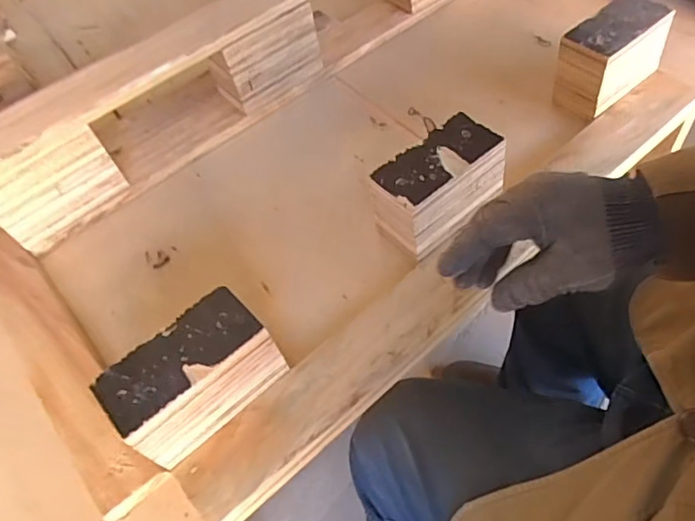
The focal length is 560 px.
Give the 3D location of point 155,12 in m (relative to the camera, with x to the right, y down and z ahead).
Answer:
(-0.273, -0.357, 0.842)

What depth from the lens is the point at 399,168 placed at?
0.49 meters

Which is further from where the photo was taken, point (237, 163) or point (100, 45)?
point (100, 45)

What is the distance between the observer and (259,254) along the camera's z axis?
0.58 metres

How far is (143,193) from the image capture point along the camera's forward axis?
633 mm

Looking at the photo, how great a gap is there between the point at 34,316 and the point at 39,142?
6.22 inches

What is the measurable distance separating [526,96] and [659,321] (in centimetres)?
30.8

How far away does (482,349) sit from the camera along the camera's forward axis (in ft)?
3.47

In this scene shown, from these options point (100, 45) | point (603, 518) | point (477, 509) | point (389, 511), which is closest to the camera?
point (603, 518)

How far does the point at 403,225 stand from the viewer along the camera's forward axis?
0.50 meters

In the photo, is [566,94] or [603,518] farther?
[566,94]

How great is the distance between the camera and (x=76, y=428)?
47.1 centimetres

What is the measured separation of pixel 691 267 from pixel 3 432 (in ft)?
1.85

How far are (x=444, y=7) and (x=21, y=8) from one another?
61.7 centimetres

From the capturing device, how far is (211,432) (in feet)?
1.49

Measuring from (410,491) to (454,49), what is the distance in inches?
20.48

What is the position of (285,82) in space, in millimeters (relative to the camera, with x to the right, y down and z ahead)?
(-71, -212, 681)

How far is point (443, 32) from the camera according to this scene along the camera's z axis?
0.72 meters

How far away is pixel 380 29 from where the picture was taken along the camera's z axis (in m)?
0.73

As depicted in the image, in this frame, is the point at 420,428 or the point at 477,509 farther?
the point at 420,428

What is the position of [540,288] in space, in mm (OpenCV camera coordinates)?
(130, 19, 363)

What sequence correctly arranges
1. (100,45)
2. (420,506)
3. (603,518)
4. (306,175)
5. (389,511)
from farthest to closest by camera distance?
(100,45) → (306,175) → (389,511) → (420,506) → (603,518)

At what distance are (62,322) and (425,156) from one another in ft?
1.19
